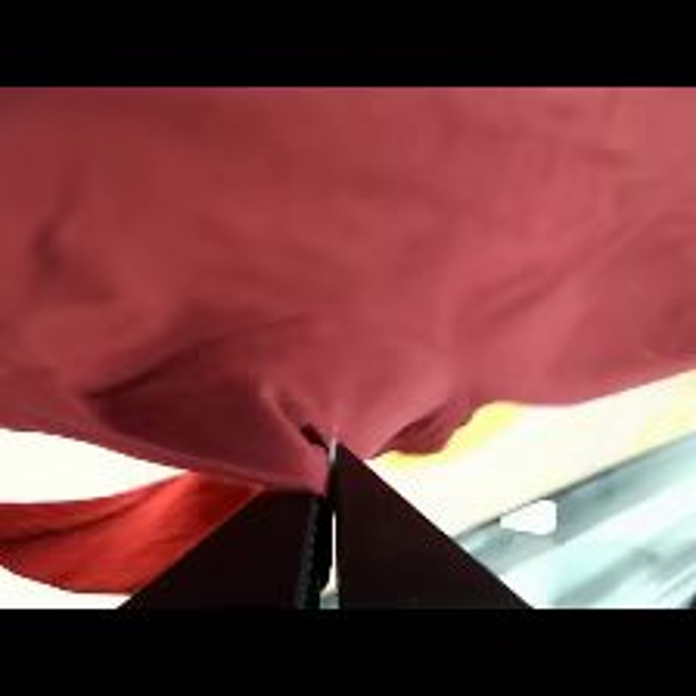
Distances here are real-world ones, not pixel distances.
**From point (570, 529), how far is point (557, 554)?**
Looks like 0.9 inches.

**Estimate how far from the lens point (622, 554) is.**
23.7 inches, roughly.

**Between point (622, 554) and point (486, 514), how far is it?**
roughly 7.2 inches

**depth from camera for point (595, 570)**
About 22.7 inches.

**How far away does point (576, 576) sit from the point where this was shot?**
22.1 inches, roughly.

